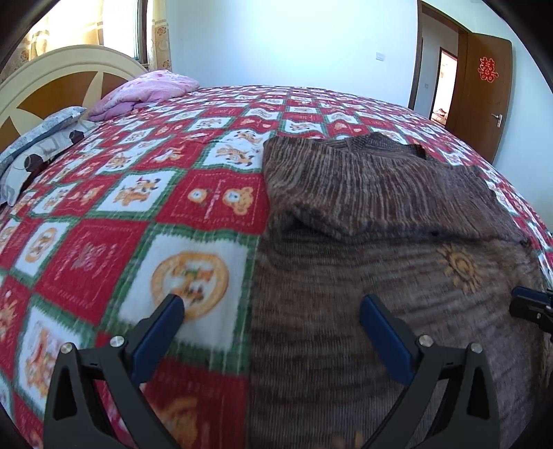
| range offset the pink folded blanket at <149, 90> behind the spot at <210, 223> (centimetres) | 53.7 |
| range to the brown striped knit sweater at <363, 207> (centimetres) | 16.6 |
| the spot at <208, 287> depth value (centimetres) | 11.7 |
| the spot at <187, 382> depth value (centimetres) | 7.8 |
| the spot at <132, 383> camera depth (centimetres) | 4.1 |
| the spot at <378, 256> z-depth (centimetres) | 13.1 |
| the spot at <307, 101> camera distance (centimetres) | 58.8 |
